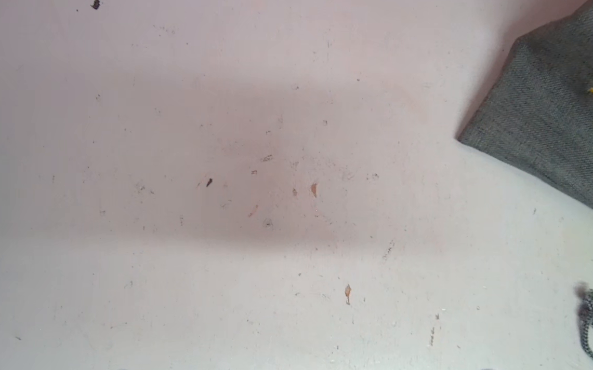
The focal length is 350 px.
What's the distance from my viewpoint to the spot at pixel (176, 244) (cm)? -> That's 21.5cm.
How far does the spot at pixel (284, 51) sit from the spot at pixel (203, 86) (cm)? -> 5.6cm or so.
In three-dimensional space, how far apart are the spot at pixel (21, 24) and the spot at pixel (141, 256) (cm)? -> Approximately 16.3cm.
